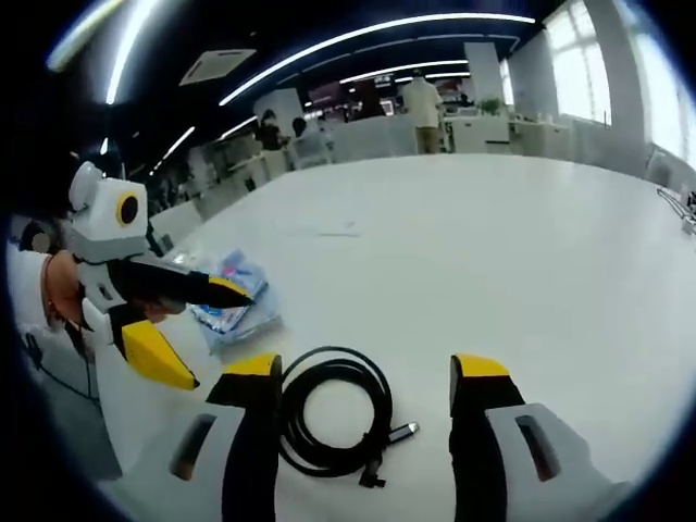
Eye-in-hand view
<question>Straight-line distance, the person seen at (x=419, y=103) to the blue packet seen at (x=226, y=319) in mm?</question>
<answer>Approximately 2685 millimeters.</answer>
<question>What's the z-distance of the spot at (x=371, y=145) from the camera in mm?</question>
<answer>1089 millimeters, roughly.</answer>
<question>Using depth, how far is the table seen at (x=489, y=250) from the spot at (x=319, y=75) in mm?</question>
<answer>Roughly 5577 millimeters in a straight line.</answer>
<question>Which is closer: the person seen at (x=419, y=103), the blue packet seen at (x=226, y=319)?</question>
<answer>The blue packet, I think.</answer>
